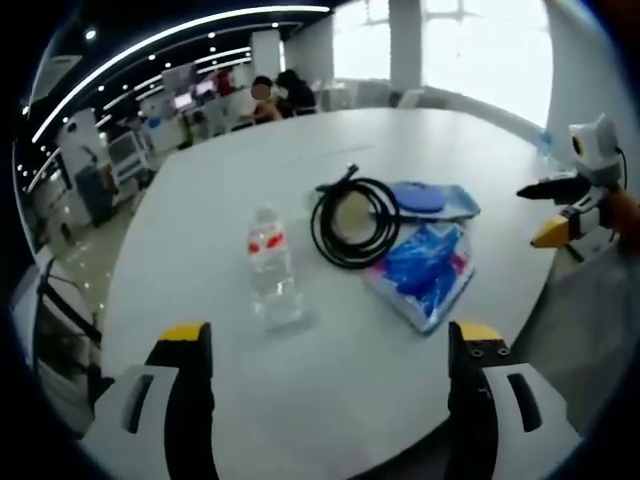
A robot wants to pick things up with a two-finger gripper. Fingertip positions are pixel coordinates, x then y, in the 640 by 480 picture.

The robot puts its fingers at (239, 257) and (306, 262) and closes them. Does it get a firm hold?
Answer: Yes

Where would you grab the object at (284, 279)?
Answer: [[244, 270], [287, 229]]

